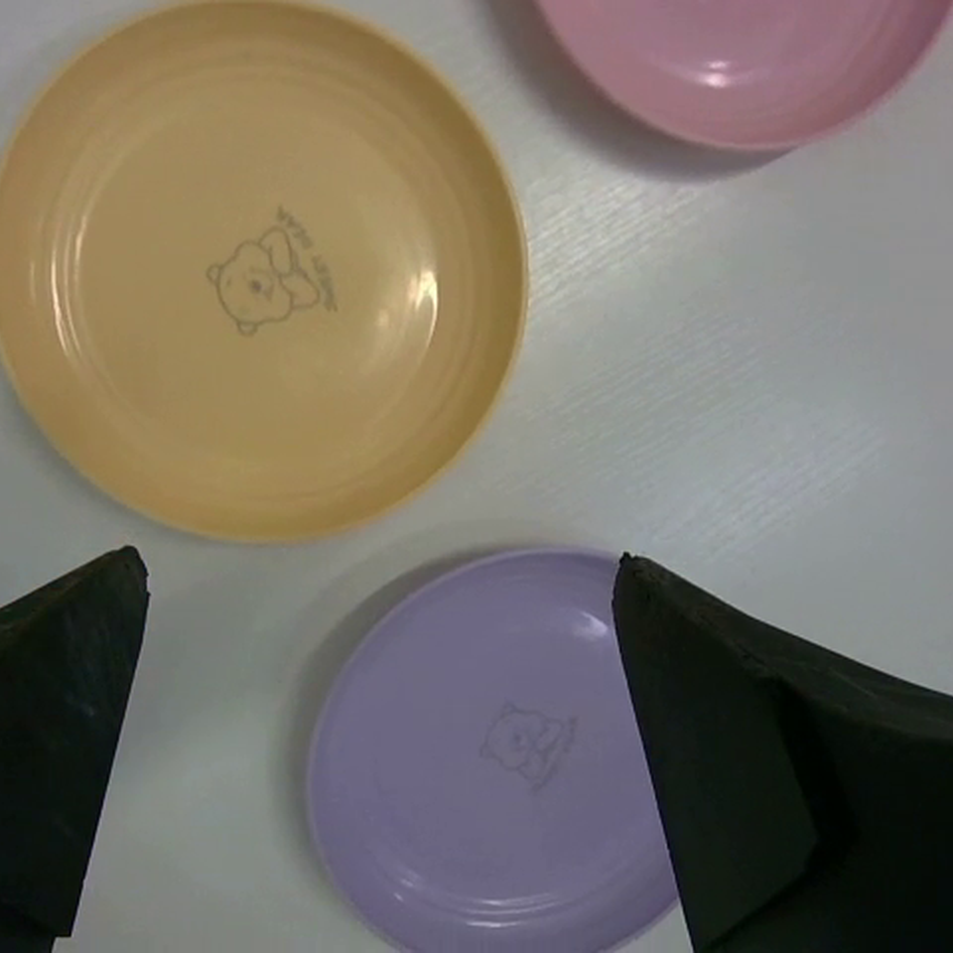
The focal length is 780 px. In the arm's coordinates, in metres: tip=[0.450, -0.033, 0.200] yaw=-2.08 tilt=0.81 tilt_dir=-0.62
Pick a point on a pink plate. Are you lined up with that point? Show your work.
Pink plate: at (727, 74)
Where the gripper would land if lowered straight down: (355, 495)
Gap right in the picture ≈ 0.157 m
Gap up in the picture ≈ 0.175 m
Picture right, in the arm's axes = (cos(yaw), sin(yaw)) = (cos(-2.08), sin(-2.08)) = (-0.487, -0.873)
Picture up, in the arm's axes = (-sin(yaw), cos(yaw)) = (0.873, -0.487)
Move = gap right × picture right + gap up × picture up = 0.157 × (-0.487, -0.873) + 0.175 × (0.873, -0.487) = (0.076, -0.222) m
Goal = tip + move = (0.450, -0.033) + (0.076, -0.222) = (0.526, -0.255) m
Length of the move = √(0.076² + (-0.222)²) = 0.235 m
Lined up (within 0.02 m)? 0.235 ≥ 0.02, so no
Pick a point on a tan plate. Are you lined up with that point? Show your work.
Tan plate: at (257, 272)
Where the gripper would land if lowered straight down: (355, 495)
Gap right in the picture ≈ -0.038 m
Gap up in the picture ≈ 0.088 m
Picture right, in the arm's axes = (cos(yaw), sin(yaw)) = (cos(-2.08), sin(-2.08)) = (-0.487, -0.873)
Picture up, in the arm's axes = (-sin(yaw), cos(yaw)) = (0.873, -0.487)
Move = gap right × picture right + gap up × picture up = -0.038 × (-0.487, -0.873) + 0.088 × (0.873, -0.487) = (0.095, -0.010) m
Goal = tip + move = (0.450, -0.033) + (0.095, -0.010) = (0.545, -0.043) m
Length of the move = √(0.095² + (-0.010)²) = 0.096 m
Lined up (within 0.02 m)? 0.096 ≥ 0.02, so no
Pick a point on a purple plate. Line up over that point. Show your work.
Purple plate: at (481, 803)
Where the gripper would land if lowered straight down: (355, 495)
Gap right in the picture ≈ 0.056 m
Gap up in the picture ≈ -0.144 m
Picture right, in the arm's axes = (cos(yaw), sin(yaw)) = (cos(-2.08), sin(-2.08)) = (-0.487, -0.873)
Picture up, in the arm's axes = (-sin(yaw), cos(yaw)) = (0.873, -0.487)
Move = gap right × picture right + gap up × picture up = 0.056 × (-0.487, -0.873) + (-0.144) × (0.873, -0.487) = (-0.153, 0.021) m
Goal = tip + move = (0.450, -0.033) + (-0.153, 0.021) = (0.297, -0.012) m
Length of the move = √((-0.153)² + 0.021²) = 0.154 m
Lined up before the move (within 0.02 m)? 0.154 ≥ 0.02, so no
